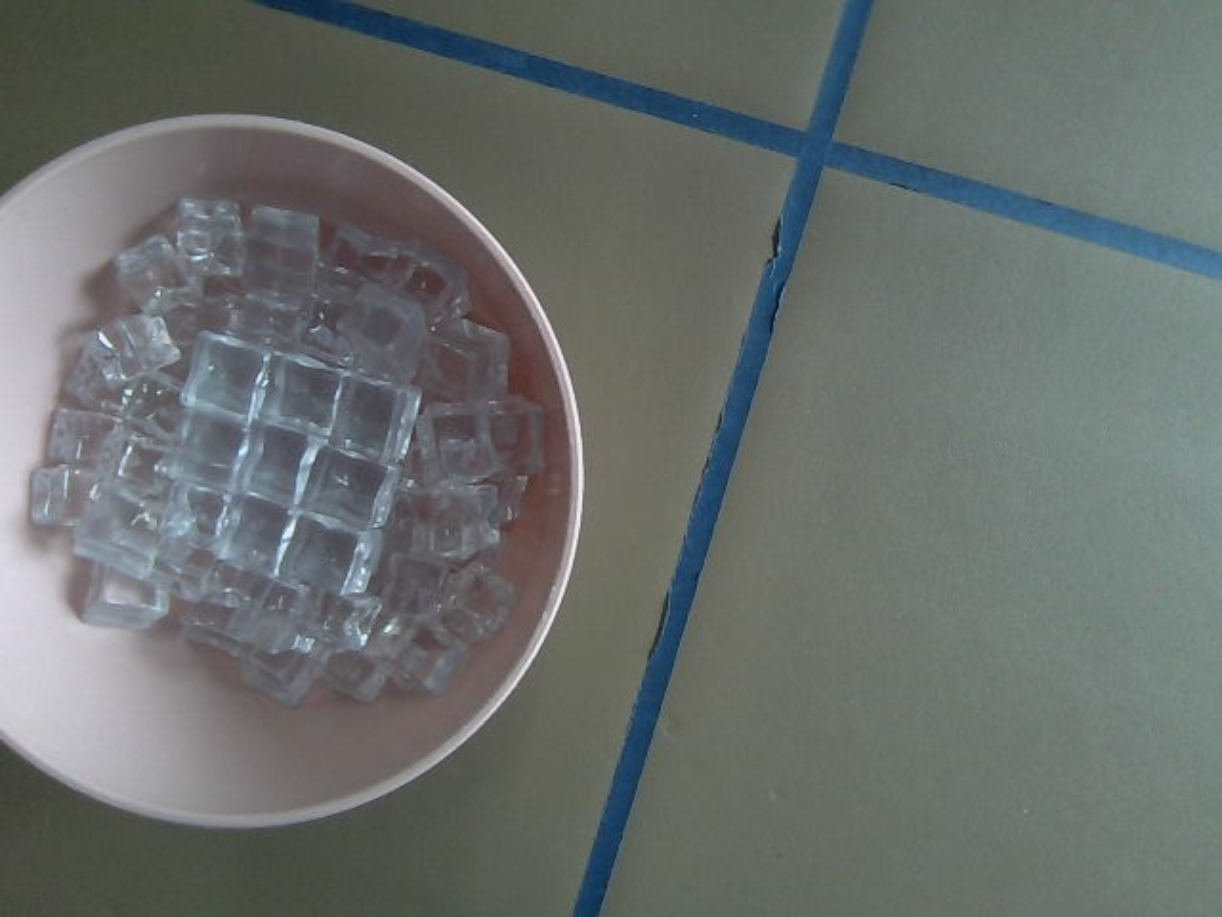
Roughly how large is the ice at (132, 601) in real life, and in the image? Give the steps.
Physical size ≈ 2.6 cm
Edges: (89, 592), (167, 609)
Size in the image = sqrt((167 - 89)^2 + (609 - 592)^2) = 80 px
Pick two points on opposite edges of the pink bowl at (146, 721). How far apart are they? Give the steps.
Physical size ≈ 19.9 cm
Edges: (291, 123), (291, 822)
Size in the image = 822 - 123 = 699 px
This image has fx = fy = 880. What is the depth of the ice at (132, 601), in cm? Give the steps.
Distance = focal length * physical size / size in the image = 880 * 2.6 / 80 = 28.6 cm
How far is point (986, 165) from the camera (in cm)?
33.3
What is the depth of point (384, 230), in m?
0.293
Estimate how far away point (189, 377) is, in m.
0.289
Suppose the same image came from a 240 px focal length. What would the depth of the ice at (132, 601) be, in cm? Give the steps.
Distance = focal length * physical size / size in the image = 240 * 2.6 / 80 = 7.8 cm
